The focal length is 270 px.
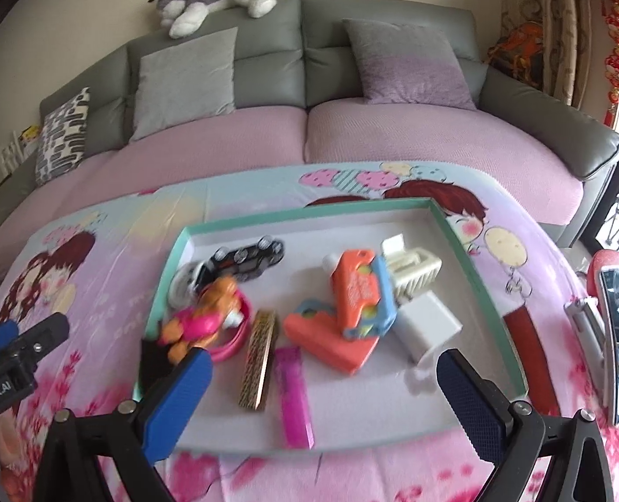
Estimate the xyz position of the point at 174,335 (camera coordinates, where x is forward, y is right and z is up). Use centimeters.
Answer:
(15.1, -8.6, -5.2)

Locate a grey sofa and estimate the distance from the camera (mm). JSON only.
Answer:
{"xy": [299, 48], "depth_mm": 845}

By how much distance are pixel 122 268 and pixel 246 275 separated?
0.199 m

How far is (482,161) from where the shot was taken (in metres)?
0.472

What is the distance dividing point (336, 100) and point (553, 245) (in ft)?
2.699

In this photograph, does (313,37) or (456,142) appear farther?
(313,37)

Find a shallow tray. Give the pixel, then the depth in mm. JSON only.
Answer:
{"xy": [317, 213], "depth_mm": 297}

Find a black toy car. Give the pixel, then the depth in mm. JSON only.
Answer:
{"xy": [246, 255], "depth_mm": 250}

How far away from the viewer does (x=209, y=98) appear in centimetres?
75.9

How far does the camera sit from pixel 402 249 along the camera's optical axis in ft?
0.802

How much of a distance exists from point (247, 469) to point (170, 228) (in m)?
0.316

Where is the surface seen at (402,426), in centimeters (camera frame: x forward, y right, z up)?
(15.4, 6.5, -12.3)

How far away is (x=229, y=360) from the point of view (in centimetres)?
20.5

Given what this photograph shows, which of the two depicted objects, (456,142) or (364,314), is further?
(456,142)

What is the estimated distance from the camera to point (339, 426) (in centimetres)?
16.1

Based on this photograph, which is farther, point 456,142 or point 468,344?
point 456,142

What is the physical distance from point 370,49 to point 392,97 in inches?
7.89

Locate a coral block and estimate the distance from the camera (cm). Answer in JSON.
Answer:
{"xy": [330, 343], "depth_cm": 18.7}

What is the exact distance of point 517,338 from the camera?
17.7 cm

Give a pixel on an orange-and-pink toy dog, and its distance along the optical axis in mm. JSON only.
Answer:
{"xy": [202, 317], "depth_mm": 168}

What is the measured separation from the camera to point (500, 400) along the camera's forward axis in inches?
2.36

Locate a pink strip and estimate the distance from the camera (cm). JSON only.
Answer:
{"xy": [295, 395], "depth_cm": 17.3}

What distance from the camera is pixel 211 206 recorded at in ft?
1.217
